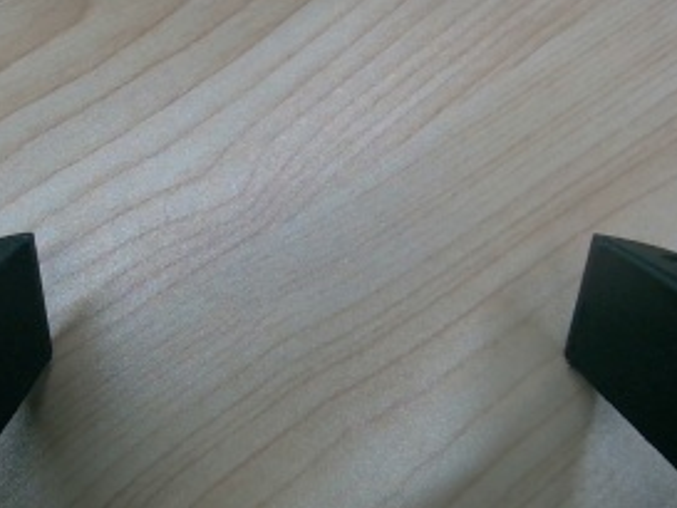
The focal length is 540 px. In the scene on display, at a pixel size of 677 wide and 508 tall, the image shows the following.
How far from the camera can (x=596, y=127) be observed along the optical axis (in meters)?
0.131

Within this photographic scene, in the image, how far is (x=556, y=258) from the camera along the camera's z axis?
0.377ft

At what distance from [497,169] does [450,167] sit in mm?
10

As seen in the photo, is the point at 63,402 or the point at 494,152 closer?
the point at 63,402

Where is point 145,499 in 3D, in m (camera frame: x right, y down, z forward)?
(-0.032, 0.041, 0.085)

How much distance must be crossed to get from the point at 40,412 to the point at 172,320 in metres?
0.028

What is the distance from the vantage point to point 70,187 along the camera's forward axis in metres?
0.106

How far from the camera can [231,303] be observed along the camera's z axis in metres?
0.101

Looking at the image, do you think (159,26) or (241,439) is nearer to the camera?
(241,439)

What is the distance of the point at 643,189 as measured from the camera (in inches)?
4.92

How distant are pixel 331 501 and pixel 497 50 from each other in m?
0.110

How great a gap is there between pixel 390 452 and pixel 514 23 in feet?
0.357

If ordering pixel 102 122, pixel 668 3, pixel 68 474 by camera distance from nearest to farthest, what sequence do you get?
pixel 68 474 → pixel 102 122 → pixel 668 3

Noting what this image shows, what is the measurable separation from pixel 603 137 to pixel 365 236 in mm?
61

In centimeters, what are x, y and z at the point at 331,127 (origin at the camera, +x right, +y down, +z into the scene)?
(-0.2, -2.8, 12.1)

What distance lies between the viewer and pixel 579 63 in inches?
5.44

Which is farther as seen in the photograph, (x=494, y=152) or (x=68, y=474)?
(x=494, y=152)

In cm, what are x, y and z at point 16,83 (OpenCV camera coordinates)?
(-7.4, -4.0, 11.5)

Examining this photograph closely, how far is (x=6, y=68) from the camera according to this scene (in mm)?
116

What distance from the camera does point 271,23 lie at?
13.2cm

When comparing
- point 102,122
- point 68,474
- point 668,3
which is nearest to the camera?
point 68,474

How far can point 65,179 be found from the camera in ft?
0.351

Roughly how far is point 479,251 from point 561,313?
1.9 cm
